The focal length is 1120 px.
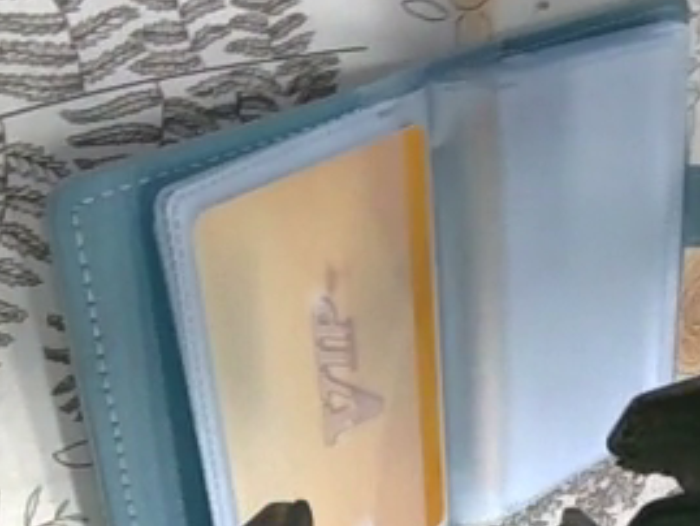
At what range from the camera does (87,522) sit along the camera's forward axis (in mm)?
185

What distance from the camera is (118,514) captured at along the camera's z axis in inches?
7.00

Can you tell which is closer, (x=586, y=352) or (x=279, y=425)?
(x=279, y=425)

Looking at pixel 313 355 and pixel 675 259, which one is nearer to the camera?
pixel 313 355

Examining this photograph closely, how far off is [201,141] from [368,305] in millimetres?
45

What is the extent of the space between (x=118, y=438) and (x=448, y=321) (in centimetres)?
7.1

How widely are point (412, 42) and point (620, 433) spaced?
79mm

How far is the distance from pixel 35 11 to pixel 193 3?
0.025m

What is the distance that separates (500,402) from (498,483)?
0.75 inches

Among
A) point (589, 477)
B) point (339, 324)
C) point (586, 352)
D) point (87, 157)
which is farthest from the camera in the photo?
point (589, 477)

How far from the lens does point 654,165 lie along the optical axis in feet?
0.789

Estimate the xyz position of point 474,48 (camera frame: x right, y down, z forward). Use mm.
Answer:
(24, -40, 216)

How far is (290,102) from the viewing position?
0.192 metres

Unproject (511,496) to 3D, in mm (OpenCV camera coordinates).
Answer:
(35, 51, 239)

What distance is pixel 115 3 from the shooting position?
16.8 cm

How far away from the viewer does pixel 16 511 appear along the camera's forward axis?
176 mm

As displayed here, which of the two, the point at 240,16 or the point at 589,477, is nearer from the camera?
the point at 240,16

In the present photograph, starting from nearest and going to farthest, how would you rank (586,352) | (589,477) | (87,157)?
(87,157)
(586,352)
(589,477)

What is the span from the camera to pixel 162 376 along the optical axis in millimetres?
172

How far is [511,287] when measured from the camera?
221 millimetres

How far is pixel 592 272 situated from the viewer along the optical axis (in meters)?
0.235

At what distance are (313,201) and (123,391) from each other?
0.139 feet

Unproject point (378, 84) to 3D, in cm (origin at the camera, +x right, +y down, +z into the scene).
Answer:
(0.5, -3.0, 19.7)
